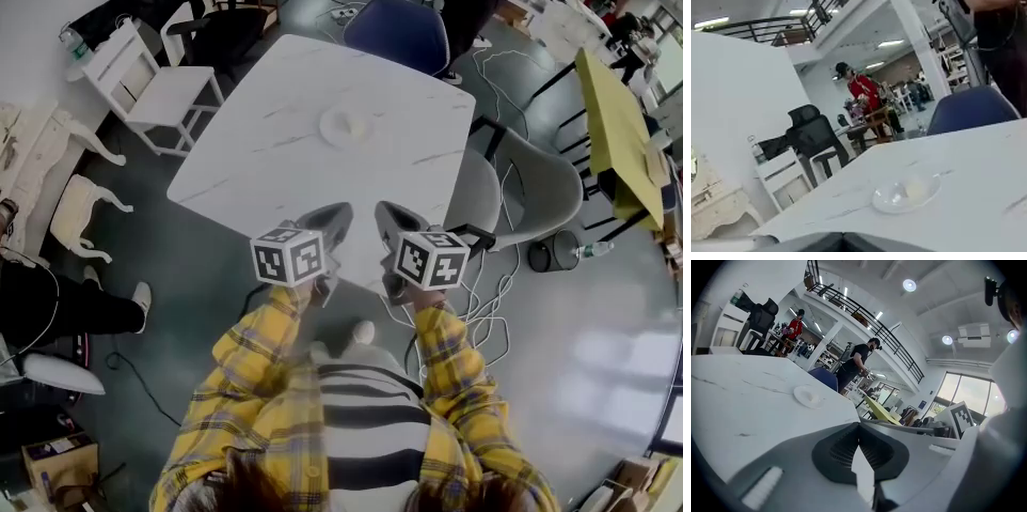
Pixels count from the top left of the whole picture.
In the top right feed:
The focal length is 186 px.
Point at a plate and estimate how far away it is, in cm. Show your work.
Location: (904, 189)
Endpoints: (873, 207), (940, 179)
Apparent size = sqrt((940 - 873)^2 + (207 - 179)^2) = 73 px
Real size: about 15.2 cm
Distance from the camera = focal length * real size / apparent size = 186 * 15.2 / 73 = 38.7 cm
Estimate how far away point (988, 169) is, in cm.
30.8
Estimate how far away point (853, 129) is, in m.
1.82
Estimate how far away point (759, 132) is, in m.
1.92
